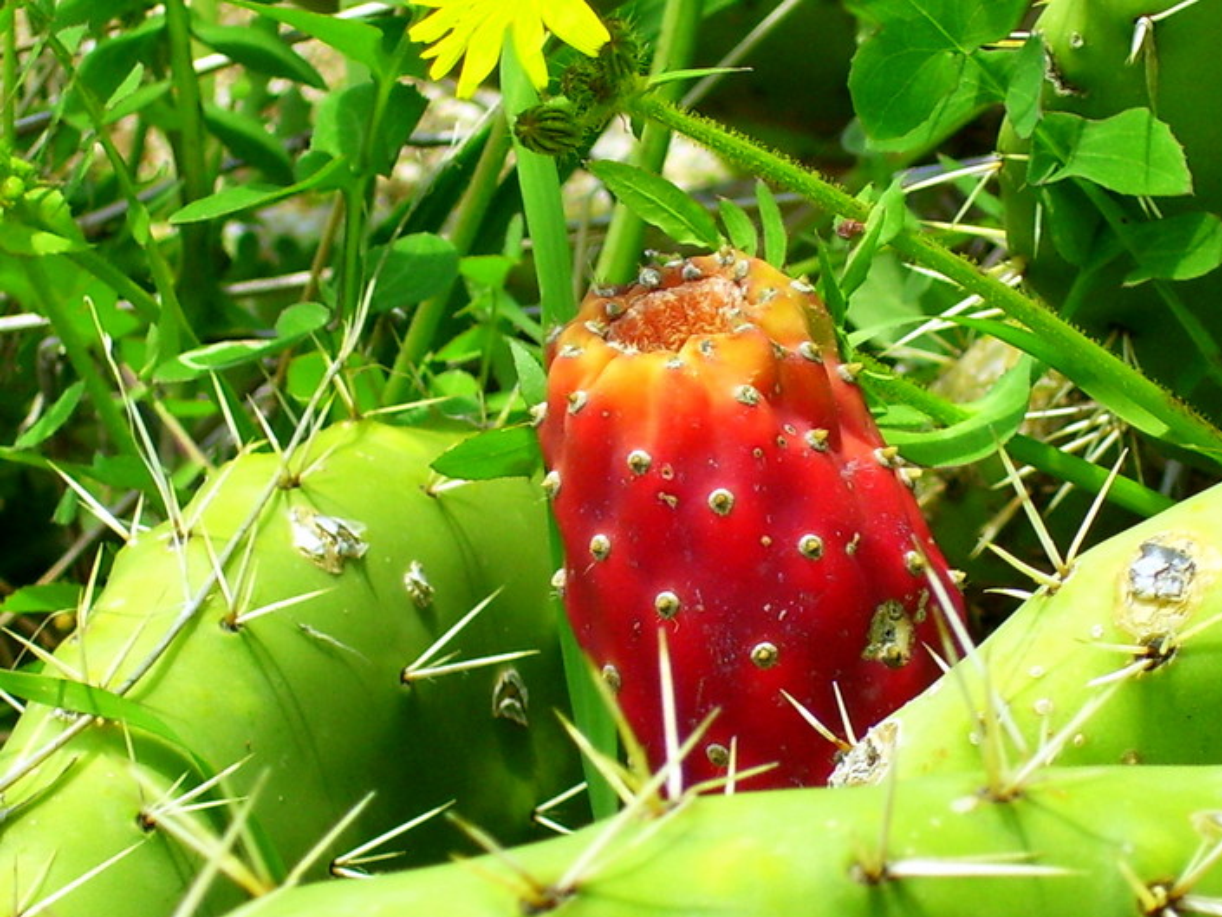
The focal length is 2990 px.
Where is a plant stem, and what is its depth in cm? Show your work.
Position in the image: (557, 312)
Endpoints: (510, 47), (598, 817)
Apparent span = sqrt((598 - 510)**2 + (817 - 47)**2) = 775 px
Actual span ~ 10.5 cm
Depth = focal length * actual span / apparent span = 2990 * 10.5 / 775 = 40.5 cm
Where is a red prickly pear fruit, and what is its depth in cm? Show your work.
Position in the image: (734, 519)
Endpoints: (650, 269), (822, 779)
Apparent span = sqrt((822 - 650)**2 + (779 - 269)**2) = 538 px
Actual span ~ 6.4 cm
Depth = focal length * actual span / apparent span = 2990 * 6.4 / 538 = 35.6 cm
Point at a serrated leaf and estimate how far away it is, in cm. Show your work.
Position in the image: (1110, 153)
Endpoints: (1032, 143), (1184, 162)
Apparent span = sqrt((1184 - 1032)**2 + (162 - 143)**2) = 153 px
Actual span ~ 2.0 cm
Depth = focal length * actual span / apparent span = 2990 * 2.0 / 153 = 39.1 cm
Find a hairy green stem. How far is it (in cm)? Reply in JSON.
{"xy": [980, 285], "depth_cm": 38.4}
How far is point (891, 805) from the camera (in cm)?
28.2
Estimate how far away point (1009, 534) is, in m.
0.44
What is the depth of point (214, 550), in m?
0.38
